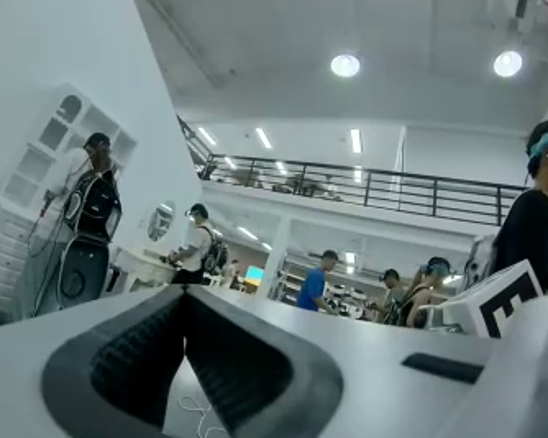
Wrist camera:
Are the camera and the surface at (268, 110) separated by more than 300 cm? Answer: Yes
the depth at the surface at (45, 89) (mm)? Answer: 1243 mm from the camera.
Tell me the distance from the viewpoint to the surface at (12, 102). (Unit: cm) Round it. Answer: Somewhere near 103 cm.
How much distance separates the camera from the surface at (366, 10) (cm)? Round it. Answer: Its depth is about 393 cm.
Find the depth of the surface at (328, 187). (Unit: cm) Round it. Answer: It's 578 cm away.
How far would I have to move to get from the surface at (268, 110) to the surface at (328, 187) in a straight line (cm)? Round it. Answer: About 271 cm, straight-line.
